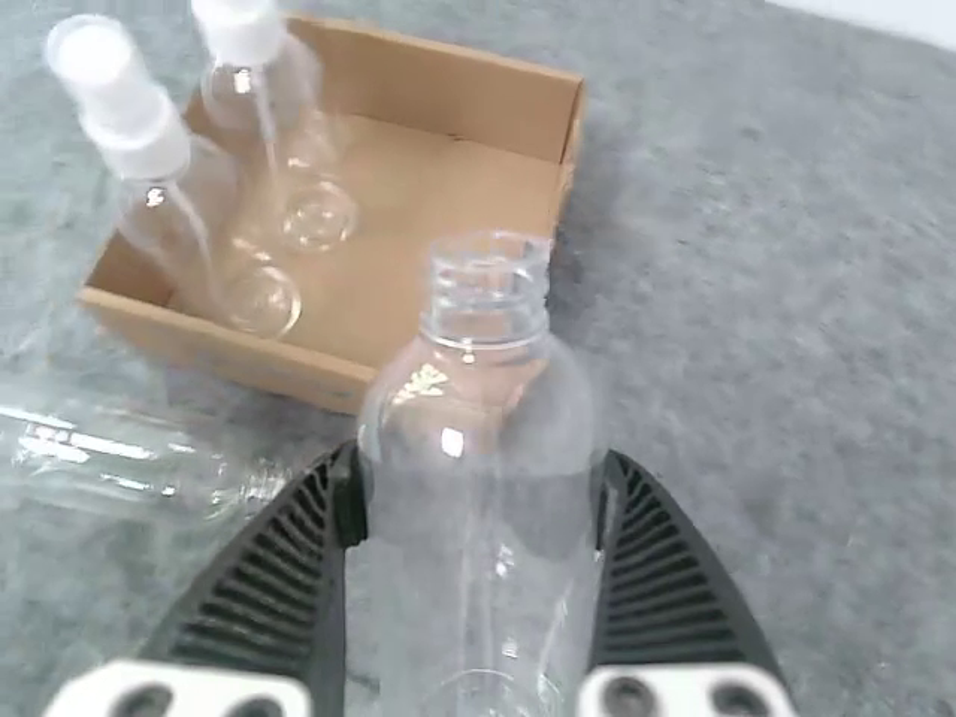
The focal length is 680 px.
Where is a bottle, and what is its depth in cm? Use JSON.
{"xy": [480, 441], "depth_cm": 11.9}
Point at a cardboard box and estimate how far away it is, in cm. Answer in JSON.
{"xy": [463, 135], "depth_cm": 33.0}
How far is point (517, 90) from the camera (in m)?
0.299
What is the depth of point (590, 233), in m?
0.311
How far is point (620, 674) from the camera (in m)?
0.075
